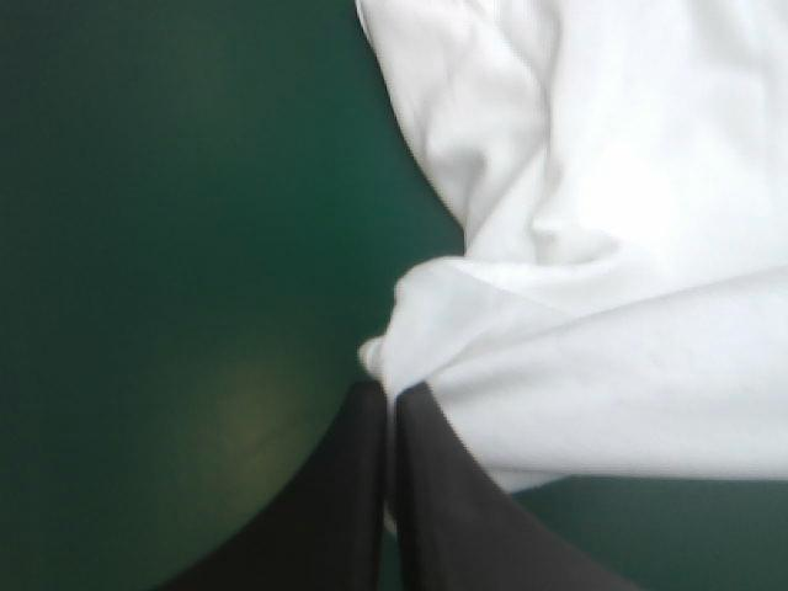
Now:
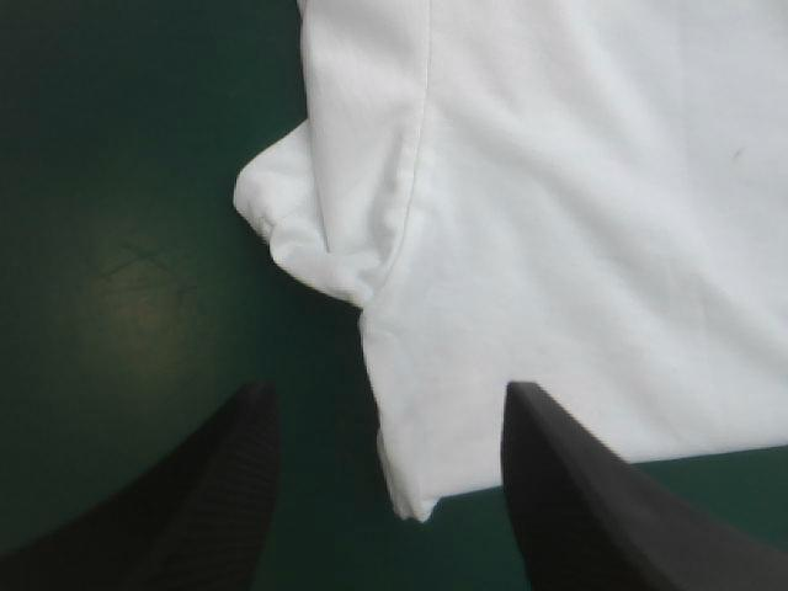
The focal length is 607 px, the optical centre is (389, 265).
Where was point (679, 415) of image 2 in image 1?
out of view
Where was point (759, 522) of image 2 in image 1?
out of view
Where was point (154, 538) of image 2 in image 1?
on the gripper
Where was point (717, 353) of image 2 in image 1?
out of view
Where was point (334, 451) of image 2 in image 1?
out of view
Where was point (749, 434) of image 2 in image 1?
out of view
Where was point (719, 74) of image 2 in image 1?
out of view
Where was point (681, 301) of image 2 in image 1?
out of view
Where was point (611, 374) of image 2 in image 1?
out of view
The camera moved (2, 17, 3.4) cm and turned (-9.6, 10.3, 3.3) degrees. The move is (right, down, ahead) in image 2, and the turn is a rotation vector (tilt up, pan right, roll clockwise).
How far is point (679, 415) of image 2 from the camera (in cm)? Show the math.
Same point in image 1: out of view, so can't triangulate
Depth by eye ≈ 23.4 cm
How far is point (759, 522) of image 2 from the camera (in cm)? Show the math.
Same point in image 1: out of view, so can't triangulate
Depth by eye ≈ 24.0 cm
